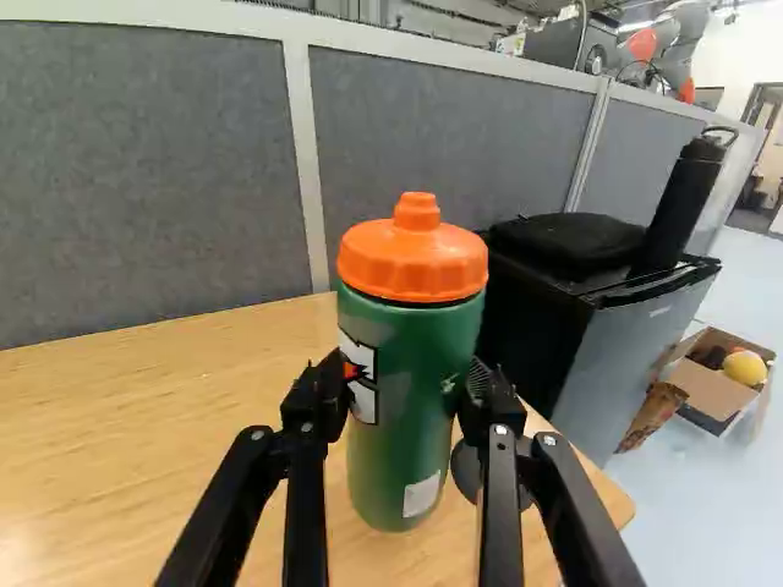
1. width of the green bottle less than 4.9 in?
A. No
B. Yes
B
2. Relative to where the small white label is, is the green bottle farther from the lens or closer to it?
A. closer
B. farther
A
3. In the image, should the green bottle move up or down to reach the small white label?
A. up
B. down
B
